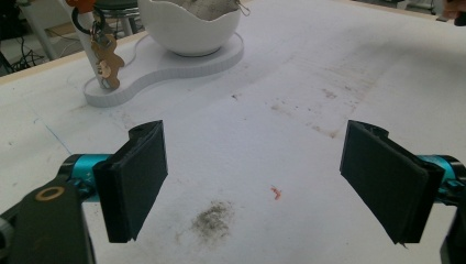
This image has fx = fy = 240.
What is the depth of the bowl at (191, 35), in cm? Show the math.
True size ~ 11.8 cm
Opposite edges: (142, 25), (232, 34)
Size in the image = sqrt((232 - 142)**2 + (34 - 25)**2) = 90 px
Distance = focal length * true size / size in the image = 240 * 11.8 / 90 = 31.5 cm
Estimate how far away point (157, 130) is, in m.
0.097
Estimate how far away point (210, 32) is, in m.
0.300
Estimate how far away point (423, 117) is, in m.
0.265
